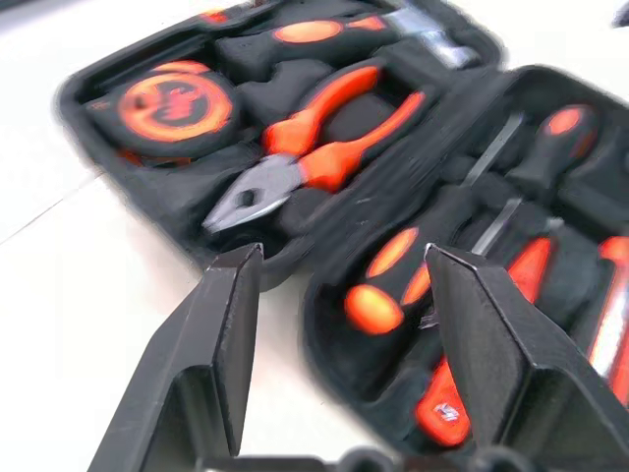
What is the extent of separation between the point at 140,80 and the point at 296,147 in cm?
8.5

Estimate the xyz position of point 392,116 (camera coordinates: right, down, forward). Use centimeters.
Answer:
(4.0, -6.3, 20.4)

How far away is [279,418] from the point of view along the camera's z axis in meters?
0.145

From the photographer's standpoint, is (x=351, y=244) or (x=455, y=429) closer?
(x=455, y=429)

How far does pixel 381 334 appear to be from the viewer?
14.6cm

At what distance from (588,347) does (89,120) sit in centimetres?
23.1

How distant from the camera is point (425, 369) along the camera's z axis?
0.138m

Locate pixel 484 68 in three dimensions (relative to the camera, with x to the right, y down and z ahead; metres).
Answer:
(0.103, -0.103, 0.237)

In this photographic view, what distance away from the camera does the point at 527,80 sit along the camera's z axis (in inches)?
9.29

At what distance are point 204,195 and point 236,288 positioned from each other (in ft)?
0.304

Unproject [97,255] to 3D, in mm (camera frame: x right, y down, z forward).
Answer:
(-96, 8, 170)

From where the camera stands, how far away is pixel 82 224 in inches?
7.00

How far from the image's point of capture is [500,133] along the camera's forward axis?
211 mm

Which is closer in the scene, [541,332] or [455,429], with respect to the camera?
[541,332]

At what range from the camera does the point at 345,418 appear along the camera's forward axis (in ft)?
0.490

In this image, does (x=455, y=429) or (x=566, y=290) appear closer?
(x=455, y=429)

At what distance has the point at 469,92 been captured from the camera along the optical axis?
0.734ft

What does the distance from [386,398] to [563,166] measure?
0.509 feet

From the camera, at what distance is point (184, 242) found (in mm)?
146

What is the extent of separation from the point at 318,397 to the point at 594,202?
0.526 ft

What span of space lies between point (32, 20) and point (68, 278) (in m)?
0.196

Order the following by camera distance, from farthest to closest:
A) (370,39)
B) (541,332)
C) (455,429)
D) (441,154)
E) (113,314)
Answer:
(370,39) > (441,154) > (113,314) > (455,429) > (541,332)

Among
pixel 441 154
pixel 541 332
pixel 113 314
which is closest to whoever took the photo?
pixel 541 332
